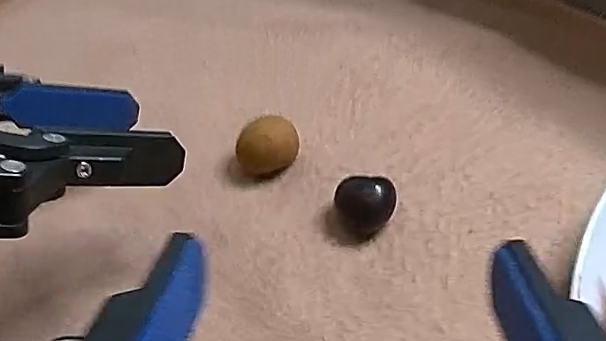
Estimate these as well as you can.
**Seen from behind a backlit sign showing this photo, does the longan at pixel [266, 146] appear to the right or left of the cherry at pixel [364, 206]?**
right

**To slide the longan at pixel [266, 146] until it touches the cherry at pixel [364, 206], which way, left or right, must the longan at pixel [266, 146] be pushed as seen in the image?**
right

